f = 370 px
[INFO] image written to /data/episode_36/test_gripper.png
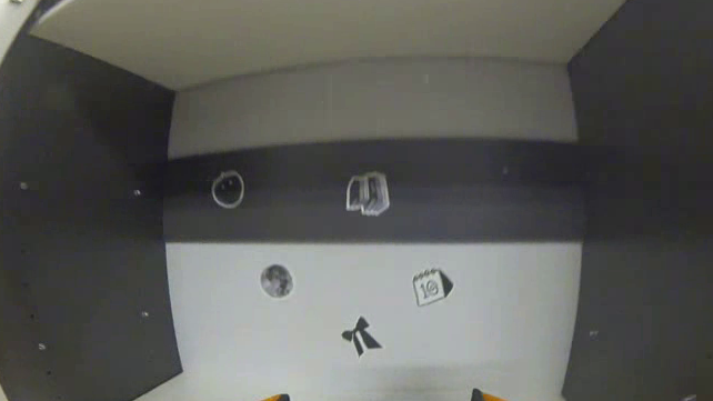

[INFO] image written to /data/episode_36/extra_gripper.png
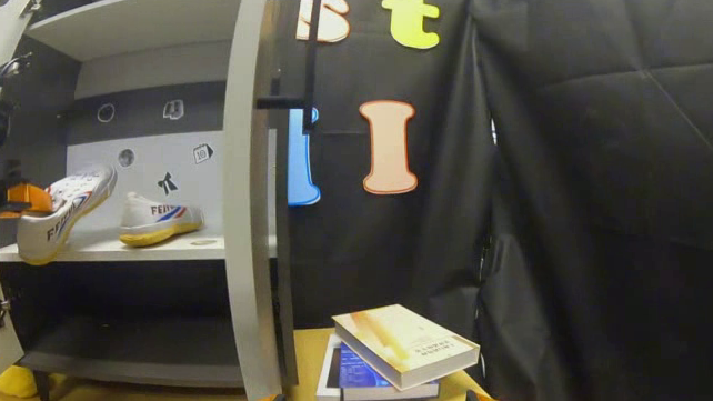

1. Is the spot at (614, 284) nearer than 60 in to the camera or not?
yes
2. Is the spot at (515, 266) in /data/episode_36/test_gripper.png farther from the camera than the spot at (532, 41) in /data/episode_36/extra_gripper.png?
no
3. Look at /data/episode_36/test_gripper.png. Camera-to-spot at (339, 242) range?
14.1 in
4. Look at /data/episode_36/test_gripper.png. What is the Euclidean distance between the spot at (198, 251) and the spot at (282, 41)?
10.8 in
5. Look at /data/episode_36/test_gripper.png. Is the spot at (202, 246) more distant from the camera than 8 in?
yes
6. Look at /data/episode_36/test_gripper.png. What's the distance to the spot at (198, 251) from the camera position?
15.4 in
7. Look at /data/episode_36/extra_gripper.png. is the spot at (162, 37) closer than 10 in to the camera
no
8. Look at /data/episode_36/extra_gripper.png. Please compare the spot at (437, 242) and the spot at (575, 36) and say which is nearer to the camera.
the spot at (575, 36)
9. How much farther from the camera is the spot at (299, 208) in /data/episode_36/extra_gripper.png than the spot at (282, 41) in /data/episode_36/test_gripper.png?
25.2 in
